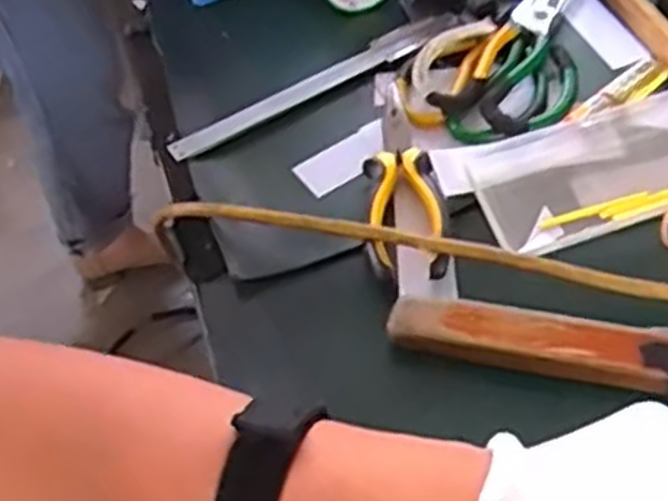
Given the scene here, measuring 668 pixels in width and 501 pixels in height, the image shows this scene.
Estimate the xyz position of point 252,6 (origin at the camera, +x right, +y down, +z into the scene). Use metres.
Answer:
(-0.064, -0.195, 0.699)

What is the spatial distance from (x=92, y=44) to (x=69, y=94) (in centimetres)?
7.5

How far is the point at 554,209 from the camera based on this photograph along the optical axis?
522 mm

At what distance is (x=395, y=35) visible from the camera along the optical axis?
2.077 ft

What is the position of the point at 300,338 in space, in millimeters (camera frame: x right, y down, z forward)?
(-17, 48, 510)

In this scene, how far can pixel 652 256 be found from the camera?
0.496m

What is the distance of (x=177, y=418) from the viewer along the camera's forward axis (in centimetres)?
31.5

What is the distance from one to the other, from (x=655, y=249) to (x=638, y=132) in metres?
0.091

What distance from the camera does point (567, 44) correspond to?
645mm

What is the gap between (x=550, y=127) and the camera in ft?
1.789

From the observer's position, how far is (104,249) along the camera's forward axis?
4.549 ft

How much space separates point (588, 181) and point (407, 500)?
30.3cm

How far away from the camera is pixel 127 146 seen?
1.343m

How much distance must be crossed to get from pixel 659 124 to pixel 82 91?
905 mm

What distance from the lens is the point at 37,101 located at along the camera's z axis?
1.254m

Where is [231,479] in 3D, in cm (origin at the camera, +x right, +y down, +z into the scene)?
(-3.2, 7.4, 30.4)

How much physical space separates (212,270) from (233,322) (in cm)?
4.1
